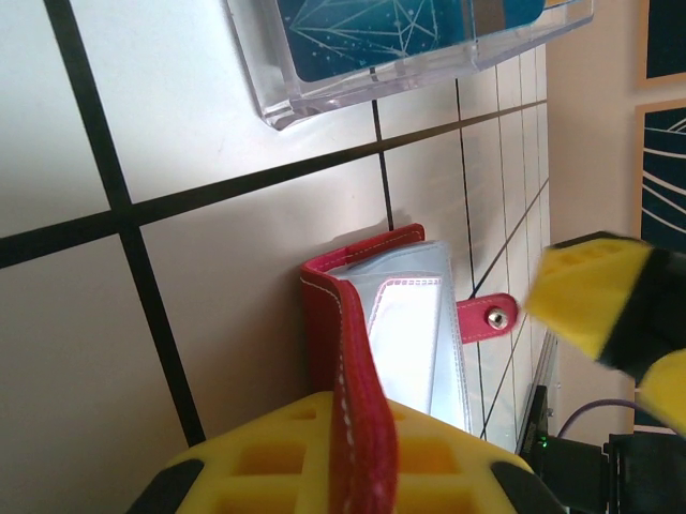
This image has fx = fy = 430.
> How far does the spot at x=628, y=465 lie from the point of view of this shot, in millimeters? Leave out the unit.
376
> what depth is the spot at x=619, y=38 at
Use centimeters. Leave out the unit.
53.0
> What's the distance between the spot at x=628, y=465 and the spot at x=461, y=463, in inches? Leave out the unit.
16.7
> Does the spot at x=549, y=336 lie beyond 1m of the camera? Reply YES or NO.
NO
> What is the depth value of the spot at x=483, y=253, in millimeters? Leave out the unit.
282
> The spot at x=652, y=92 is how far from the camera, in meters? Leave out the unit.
0.534
